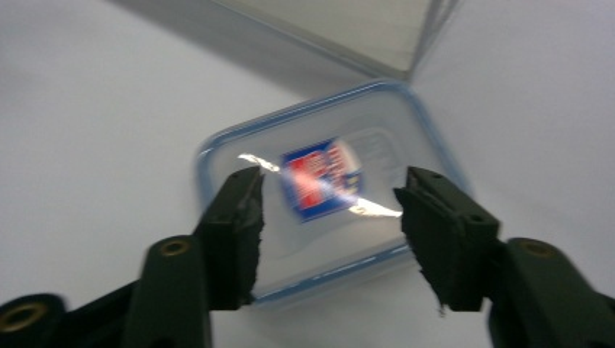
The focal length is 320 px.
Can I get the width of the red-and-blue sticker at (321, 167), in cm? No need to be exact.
roughly 4 cm
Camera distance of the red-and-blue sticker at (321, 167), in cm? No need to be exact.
roughly 16 cm
